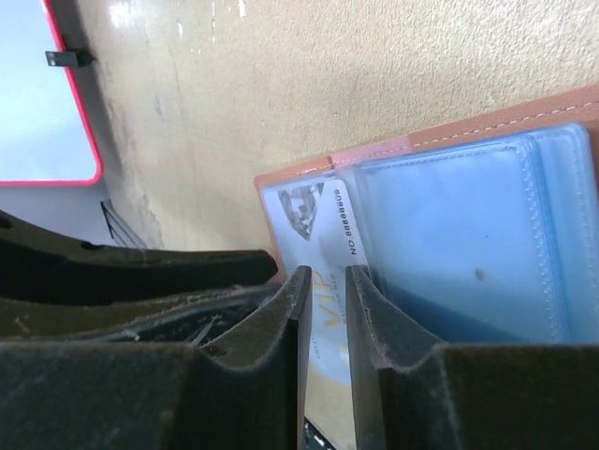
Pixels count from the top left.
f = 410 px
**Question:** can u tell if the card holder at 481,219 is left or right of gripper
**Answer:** Right.

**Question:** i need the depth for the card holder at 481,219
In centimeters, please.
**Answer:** 10.3 centimetres.

